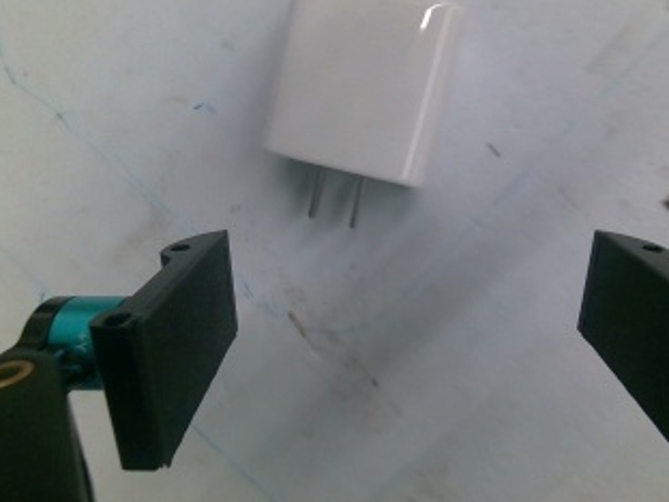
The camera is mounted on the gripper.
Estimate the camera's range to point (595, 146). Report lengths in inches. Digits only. 5.4
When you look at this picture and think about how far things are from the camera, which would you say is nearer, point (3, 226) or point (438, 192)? point (438, 192)
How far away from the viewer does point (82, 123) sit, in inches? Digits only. 6.4
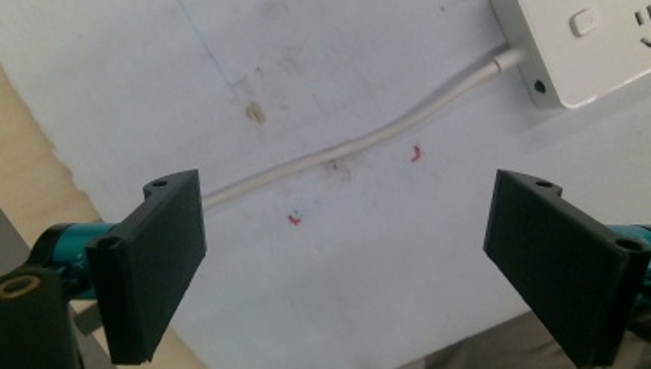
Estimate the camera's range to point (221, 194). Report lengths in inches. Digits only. 10.4
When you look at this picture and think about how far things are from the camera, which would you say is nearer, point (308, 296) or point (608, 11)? point (608, 11)
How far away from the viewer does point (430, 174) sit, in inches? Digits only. 10.3
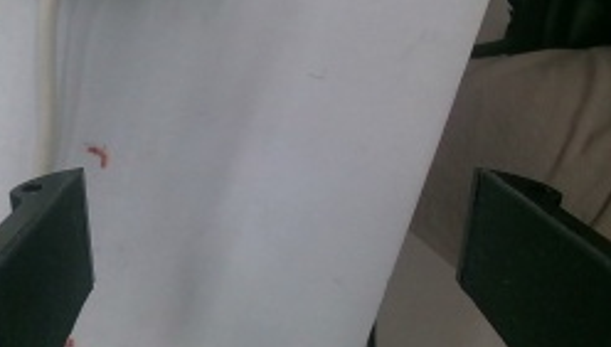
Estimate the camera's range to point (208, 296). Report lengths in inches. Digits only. 9.8
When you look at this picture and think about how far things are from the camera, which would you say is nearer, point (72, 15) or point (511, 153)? point (72, 15)
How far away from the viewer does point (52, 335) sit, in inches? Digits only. 3.3
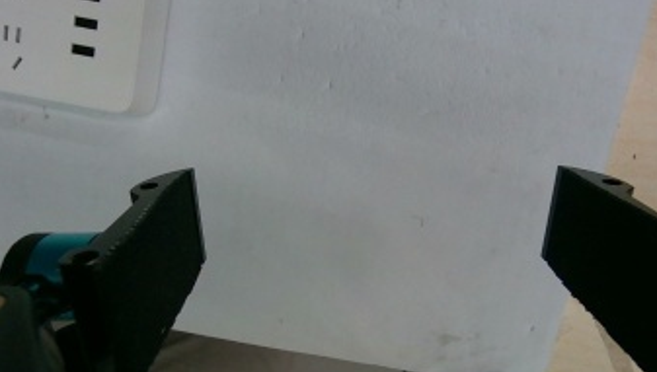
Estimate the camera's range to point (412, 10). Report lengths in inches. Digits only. 9.6
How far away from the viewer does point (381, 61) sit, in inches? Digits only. 9.7
